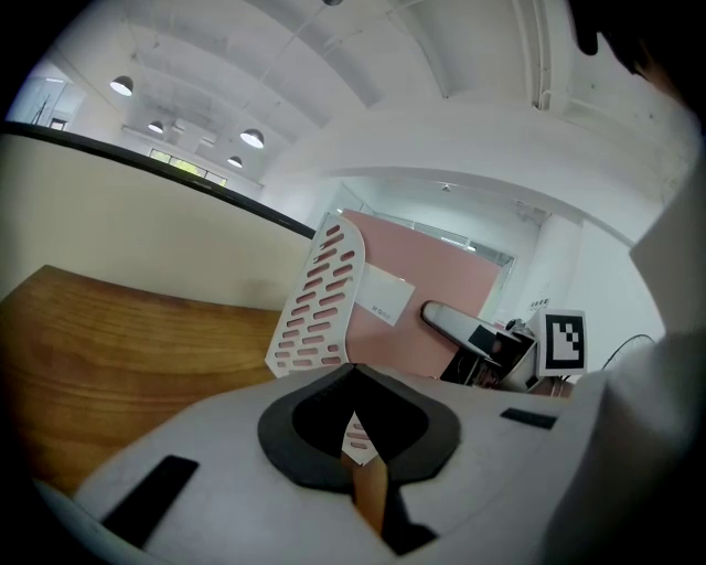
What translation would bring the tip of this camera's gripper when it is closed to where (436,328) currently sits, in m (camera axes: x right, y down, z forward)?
(0.079, -0.004, 0.052)

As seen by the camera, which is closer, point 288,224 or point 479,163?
point 288,224

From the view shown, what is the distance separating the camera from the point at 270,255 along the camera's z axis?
0.445 m

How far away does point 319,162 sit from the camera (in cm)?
268.4

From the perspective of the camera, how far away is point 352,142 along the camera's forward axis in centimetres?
223.6

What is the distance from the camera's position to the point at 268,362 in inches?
11.33

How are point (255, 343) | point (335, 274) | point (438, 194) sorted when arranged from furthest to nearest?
point (438, 194) > point (255, 343) > point (335, 274)

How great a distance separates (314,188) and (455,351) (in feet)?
11.202

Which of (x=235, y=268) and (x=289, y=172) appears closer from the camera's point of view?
(x=235, y=268)

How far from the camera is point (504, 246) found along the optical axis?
230.8 centimetres

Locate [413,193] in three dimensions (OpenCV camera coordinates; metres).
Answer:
(1.301, -1.925, 3.293)

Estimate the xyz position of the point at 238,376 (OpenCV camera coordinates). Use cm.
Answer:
(-19.4, 16.2, 22.6)

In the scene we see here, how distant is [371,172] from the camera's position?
6.757 ft

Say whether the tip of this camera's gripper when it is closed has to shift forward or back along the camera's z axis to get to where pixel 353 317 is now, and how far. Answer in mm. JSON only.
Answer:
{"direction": "forward", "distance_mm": 100}

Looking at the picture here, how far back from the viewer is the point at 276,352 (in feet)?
0.917

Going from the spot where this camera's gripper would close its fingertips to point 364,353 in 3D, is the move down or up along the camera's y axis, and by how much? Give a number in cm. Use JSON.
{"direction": "down", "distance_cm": 3.7}

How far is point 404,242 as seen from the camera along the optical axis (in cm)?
19.4

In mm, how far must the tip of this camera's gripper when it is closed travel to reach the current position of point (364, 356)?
96

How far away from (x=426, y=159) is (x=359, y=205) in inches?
98.67

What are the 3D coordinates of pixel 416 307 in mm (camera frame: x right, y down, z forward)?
(70, 29, 177)

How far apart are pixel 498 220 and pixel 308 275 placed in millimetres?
3582

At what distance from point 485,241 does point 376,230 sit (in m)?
3.360

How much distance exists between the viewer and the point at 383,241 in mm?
206

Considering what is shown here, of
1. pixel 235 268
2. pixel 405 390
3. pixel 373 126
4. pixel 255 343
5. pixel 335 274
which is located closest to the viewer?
pixel 405 390

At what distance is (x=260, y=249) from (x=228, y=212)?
0.129 metres

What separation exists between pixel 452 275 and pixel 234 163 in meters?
6.278

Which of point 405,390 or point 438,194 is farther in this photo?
point 438,194
